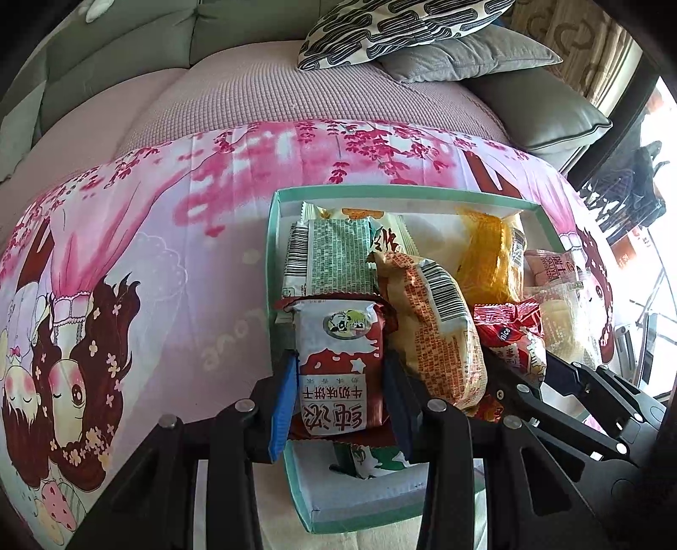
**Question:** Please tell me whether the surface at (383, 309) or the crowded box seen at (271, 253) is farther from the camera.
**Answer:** the crowded box seen at (271, 253)

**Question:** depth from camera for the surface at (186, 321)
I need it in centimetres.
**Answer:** approx. 16.4 cm

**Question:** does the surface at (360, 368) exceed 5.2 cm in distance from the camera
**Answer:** yes

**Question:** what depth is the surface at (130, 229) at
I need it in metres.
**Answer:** approx. 0.188 m

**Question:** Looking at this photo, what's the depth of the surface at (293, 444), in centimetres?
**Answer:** approx. 14.0 cm

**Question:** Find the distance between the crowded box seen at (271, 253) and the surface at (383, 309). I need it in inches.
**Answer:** approx. 3.3 in

